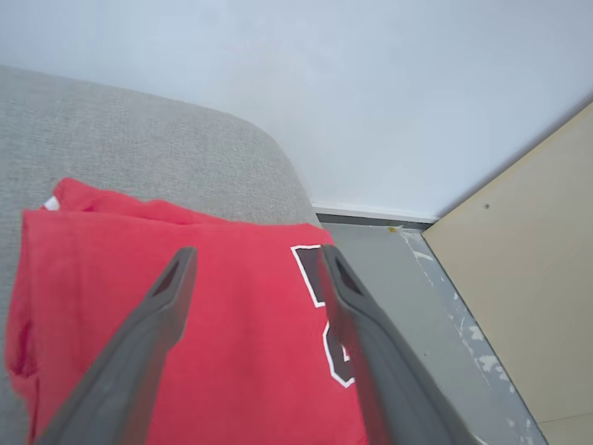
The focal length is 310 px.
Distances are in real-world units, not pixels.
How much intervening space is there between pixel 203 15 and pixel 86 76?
17.4 centimetres

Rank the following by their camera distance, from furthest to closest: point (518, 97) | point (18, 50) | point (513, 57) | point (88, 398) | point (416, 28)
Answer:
point (518, 97) > point (513, 57) > point (416, 28) > point (18, 50) > point (88, 398)

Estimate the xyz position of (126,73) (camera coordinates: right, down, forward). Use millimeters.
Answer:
(-229, -202, 400)

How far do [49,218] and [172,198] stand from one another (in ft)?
0.301

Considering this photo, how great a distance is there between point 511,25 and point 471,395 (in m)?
0.777

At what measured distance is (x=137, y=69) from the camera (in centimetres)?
40.2

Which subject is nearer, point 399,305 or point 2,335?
point 2,335

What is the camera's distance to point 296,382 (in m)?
0.158

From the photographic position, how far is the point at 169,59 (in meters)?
0.407

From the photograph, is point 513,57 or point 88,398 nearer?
point 88,398

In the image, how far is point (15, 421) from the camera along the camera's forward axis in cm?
10.3

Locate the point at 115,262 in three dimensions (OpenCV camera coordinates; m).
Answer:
(-0.083, 0.018, 0.131)

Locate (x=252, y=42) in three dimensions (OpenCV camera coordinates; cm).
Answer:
(-6.1, -24.8, 42.9)

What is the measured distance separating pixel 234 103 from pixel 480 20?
402 mm

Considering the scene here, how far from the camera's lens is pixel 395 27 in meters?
0.477

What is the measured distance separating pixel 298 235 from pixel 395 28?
16.25 inches

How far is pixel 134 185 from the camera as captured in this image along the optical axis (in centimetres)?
20.8

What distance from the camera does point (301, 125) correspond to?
56.8cm

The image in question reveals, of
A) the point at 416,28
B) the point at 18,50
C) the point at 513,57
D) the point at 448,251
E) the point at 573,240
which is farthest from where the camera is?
the point at 448,251

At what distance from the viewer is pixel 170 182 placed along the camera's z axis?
22.8cm

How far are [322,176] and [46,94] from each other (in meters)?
0.533

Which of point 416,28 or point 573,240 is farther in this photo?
point 573,240

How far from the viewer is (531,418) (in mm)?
805
